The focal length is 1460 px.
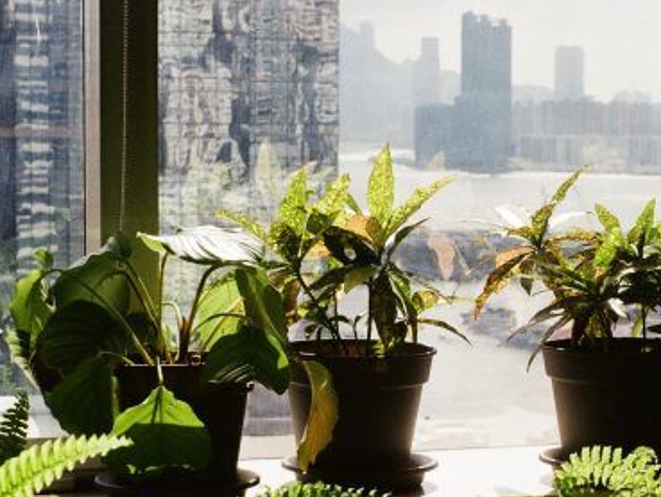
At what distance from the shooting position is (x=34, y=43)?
312cm

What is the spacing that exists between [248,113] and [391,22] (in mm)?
381

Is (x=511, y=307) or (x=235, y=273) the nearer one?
(x=235, y=273)

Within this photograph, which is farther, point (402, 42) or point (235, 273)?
point (402, 42)

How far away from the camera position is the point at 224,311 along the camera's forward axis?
9.28ft

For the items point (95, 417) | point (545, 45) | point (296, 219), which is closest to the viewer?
point (95, 417)

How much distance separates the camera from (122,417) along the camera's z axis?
7.57ft

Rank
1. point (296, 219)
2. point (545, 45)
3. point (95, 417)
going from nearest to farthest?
point (95, 417)
point (296, 219)
point (545, 45)

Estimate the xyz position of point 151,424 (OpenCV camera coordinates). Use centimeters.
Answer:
(-28, 28, 233)

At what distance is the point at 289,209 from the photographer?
2899mm

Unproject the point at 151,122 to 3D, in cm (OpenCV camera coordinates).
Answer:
(-36, -25, 304)

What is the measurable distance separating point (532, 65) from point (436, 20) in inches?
10.1

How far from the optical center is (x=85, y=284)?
2638 millimetres

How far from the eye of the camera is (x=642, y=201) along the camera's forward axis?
135 inches

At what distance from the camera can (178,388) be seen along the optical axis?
2617 millimetres

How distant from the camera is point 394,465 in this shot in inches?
110

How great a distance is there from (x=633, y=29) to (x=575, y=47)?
149 mm

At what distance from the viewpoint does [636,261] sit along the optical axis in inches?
116

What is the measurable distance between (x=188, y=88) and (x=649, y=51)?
1.09m

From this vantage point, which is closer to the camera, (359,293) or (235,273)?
(235,273)

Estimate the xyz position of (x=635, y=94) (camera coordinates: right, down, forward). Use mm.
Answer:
(724, -368, 3457)

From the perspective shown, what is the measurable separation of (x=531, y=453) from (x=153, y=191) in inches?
40.6

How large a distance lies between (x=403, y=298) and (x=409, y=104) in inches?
26.0
